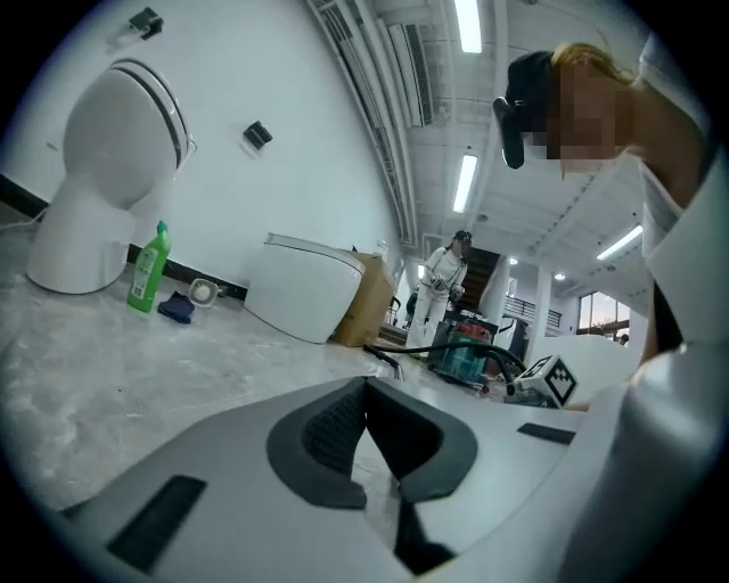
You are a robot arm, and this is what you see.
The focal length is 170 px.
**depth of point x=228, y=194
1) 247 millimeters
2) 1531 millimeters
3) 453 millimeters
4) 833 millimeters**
4

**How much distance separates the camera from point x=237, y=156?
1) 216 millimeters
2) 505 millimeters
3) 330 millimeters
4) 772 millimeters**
4

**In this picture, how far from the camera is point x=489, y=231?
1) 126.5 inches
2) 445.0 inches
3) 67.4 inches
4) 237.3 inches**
1

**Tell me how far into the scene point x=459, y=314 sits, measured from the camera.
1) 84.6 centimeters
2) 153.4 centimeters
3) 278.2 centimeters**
3

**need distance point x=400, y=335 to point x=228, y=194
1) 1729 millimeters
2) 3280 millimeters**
2

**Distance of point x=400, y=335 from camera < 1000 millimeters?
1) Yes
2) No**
2

